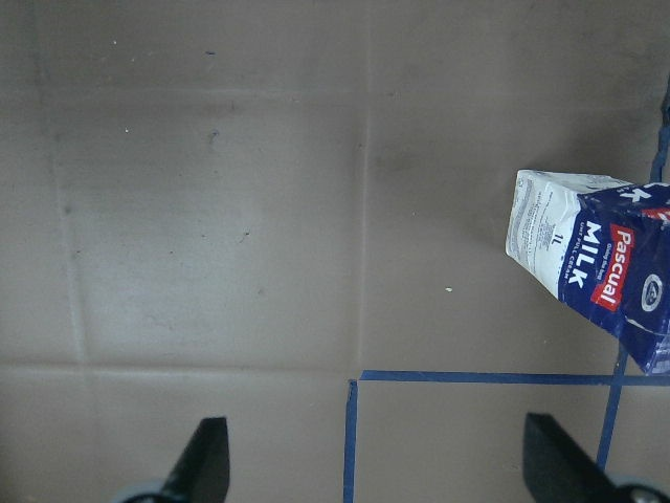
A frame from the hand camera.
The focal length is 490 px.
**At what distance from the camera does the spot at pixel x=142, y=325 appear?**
17.0 inches

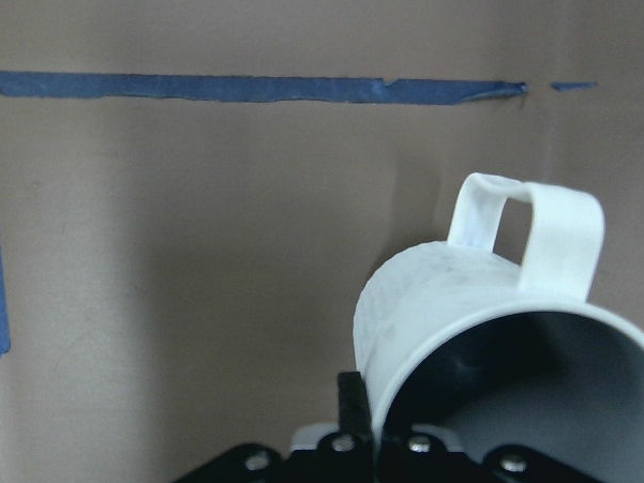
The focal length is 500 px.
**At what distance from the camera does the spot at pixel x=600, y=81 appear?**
8.0 inches

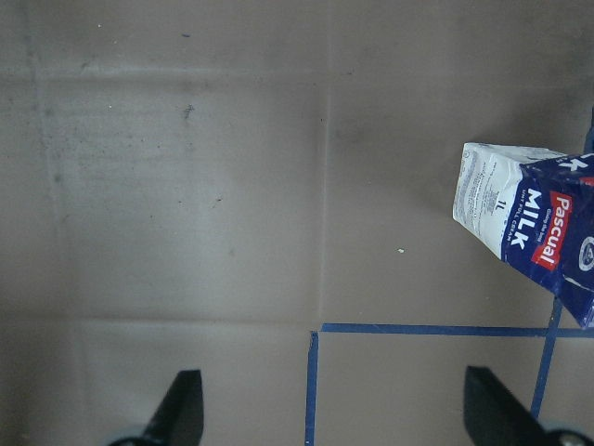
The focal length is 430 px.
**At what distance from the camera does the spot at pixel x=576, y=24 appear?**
13.9 inches

